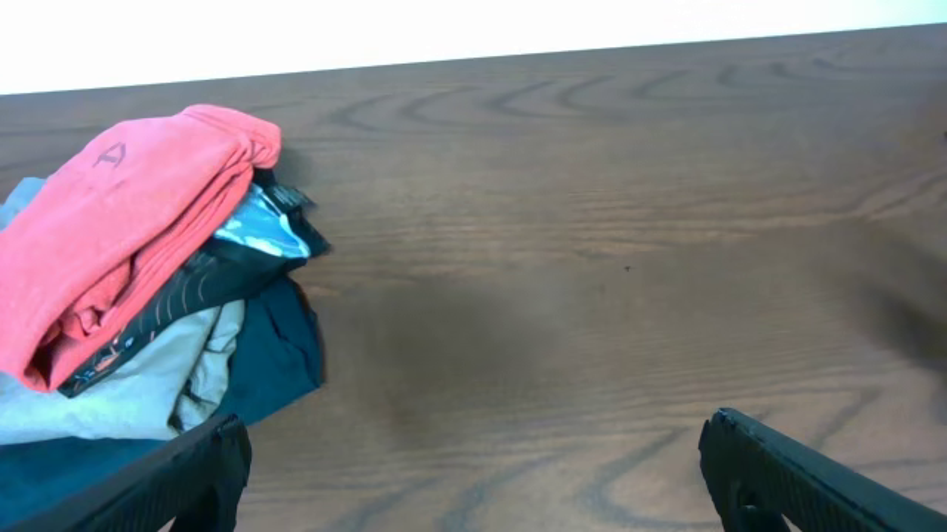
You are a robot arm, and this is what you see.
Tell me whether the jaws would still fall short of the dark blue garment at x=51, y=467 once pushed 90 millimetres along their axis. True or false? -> True
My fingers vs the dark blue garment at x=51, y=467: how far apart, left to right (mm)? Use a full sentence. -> The TCP must translate sideways to align with the dark blue garment at x=51, y=467, by 301 millimetres left.
